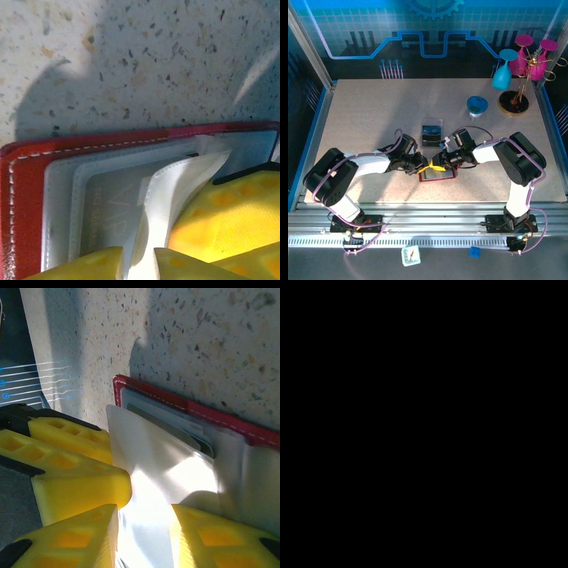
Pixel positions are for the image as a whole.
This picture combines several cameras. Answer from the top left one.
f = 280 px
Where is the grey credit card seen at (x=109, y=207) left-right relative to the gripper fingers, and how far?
left by 1cm
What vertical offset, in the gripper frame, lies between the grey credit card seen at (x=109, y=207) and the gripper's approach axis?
up by 2cm
